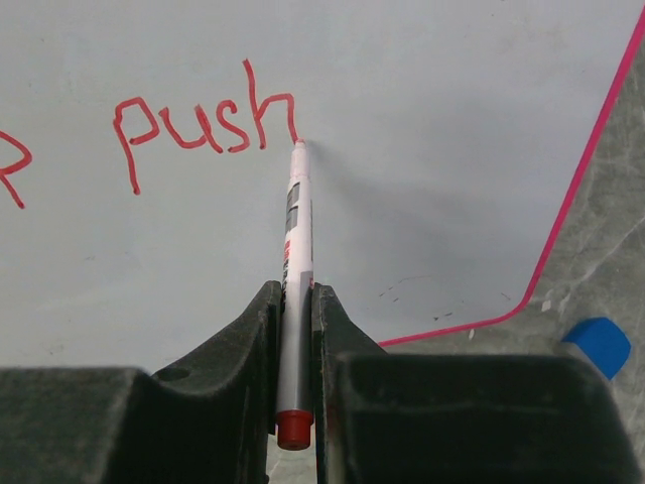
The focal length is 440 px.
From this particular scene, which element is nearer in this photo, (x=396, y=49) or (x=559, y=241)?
(x=396, y=49)

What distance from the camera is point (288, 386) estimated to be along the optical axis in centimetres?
11.1

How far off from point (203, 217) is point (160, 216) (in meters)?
0.021

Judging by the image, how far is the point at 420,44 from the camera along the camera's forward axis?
0.192 m

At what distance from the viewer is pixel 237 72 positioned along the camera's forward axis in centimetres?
18.4

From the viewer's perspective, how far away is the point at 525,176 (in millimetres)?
259

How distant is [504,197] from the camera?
267 mm

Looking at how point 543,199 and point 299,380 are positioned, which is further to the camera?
point 543,199

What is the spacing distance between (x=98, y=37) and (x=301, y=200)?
0.327 feet

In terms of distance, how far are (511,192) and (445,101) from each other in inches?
3.32

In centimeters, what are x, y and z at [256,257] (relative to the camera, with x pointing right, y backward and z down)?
(-3.9, -25.9, 0.9)

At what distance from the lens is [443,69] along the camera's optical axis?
7.95 inches

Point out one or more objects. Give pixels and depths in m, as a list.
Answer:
- white marker (296, 253): 0.151 m

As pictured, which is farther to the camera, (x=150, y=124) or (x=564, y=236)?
(x=564, y=236)

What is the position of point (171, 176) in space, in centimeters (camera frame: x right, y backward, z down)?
(-7.4, -21.2, -3.2)

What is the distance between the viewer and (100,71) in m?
0.173

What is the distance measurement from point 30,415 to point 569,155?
0.284 m

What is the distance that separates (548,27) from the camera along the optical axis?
19.7 centimetres
